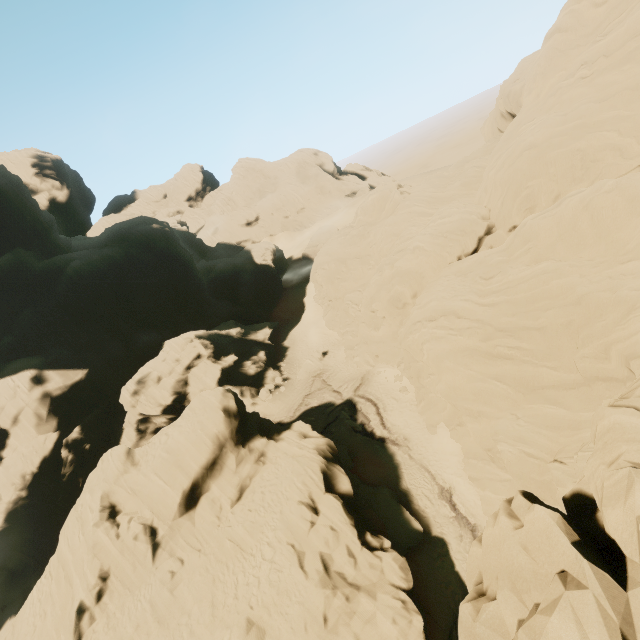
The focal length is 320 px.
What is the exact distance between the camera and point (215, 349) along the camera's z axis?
43781 mm

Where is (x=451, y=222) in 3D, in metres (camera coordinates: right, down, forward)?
(12.11, -8.98, 29.47)

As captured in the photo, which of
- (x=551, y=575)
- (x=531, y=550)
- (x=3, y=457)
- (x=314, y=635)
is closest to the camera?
(x=551, y=575)

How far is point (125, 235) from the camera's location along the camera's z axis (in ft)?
180

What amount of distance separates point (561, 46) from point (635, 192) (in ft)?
62.6

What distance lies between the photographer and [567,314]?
1808cm

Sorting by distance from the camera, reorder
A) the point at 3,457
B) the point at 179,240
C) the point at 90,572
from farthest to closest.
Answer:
the point at 179,240
the point at 3,457
the point at 90,572

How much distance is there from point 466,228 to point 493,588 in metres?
27.5

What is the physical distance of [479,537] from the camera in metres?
8.17

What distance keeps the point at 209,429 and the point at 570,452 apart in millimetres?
22177

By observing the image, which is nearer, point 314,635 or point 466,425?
point 314,635

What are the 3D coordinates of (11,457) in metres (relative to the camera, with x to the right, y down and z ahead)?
(-33.14, 14.77, 34.38)

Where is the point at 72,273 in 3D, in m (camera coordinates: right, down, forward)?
(-36.93, -6.94, 47.75)

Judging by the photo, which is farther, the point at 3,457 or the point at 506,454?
the point at 3,457

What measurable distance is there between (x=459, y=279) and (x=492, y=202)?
9956 millimetres

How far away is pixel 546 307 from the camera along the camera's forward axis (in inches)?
755

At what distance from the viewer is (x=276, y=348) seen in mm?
52375

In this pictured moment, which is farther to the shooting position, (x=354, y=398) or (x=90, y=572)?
(x=354, y=398)

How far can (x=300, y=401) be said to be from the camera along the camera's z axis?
1532 inches

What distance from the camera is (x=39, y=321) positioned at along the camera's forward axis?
43594 millimetres

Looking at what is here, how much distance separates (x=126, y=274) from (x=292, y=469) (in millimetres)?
44697

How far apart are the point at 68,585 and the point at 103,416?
25770 mm

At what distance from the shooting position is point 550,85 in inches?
1061
